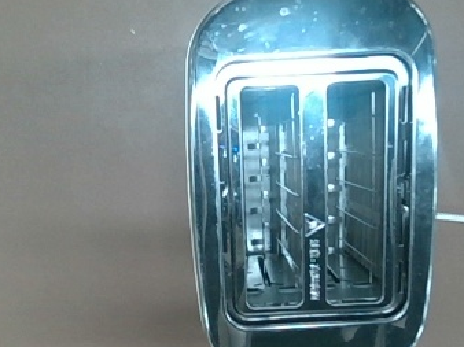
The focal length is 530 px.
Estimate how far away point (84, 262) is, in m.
0.532
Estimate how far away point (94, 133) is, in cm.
50.6
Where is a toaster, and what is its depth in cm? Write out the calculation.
Pixel: (315, 183)
Edge pixels: (187, 181), (435, 181)
Apparent span = 435 − 187 = 248 px
True span ≈ 15.6 cm
Depth = focal length × true span / apparent span = 530 × 15.6 / 248 = 33.3 cm
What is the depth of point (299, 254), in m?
0.350
